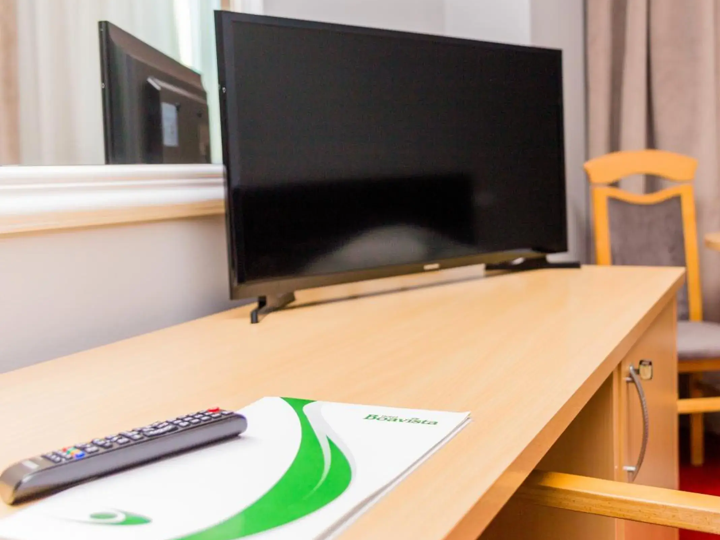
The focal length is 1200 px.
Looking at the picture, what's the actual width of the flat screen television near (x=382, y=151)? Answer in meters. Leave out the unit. 0.6
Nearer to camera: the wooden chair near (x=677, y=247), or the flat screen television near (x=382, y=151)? flat screen television
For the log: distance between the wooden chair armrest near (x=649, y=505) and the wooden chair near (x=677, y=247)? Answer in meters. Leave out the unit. 1.9
